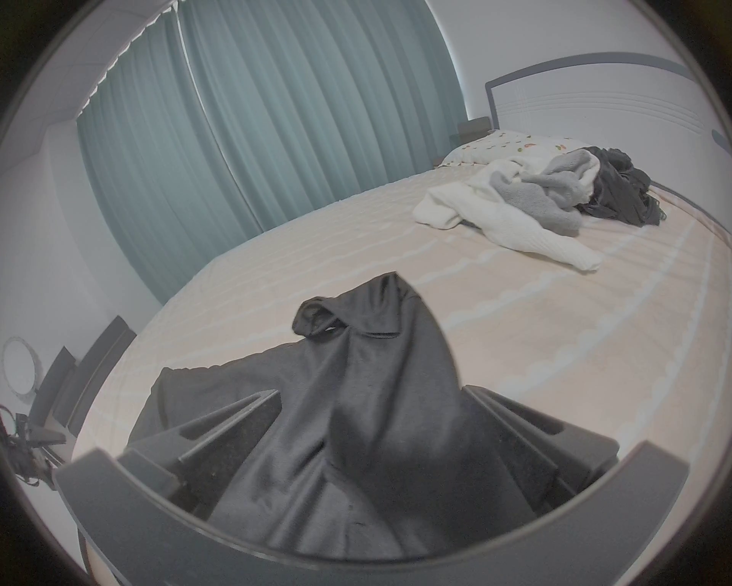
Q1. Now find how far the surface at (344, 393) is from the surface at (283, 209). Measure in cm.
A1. About 146.5 centimeters.

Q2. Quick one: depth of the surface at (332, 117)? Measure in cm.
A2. About 99.8 centimeters.

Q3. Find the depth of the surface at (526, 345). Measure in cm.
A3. About 12.6 centimeters.

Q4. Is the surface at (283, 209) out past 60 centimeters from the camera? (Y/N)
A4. Y.

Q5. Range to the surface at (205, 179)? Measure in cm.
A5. About 107.5 centimeters.

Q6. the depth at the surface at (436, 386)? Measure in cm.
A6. About 12.5 centimeters.

